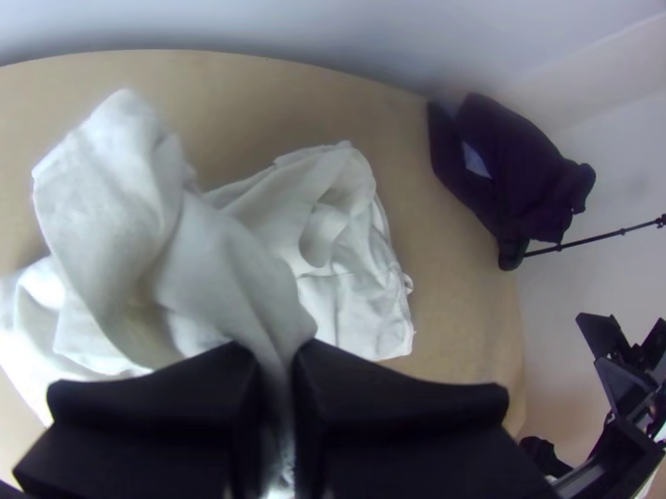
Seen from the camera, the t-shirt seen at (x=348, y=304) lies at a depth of 268 millimetres.
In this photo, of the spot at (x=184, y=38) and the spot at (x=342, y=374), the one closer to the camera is the spot at (x=342, y=374).
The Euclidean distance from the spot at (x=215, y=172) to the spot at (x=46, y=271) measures 164 millimetres.
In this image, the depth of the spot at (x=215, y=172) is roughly 259 millimetres.
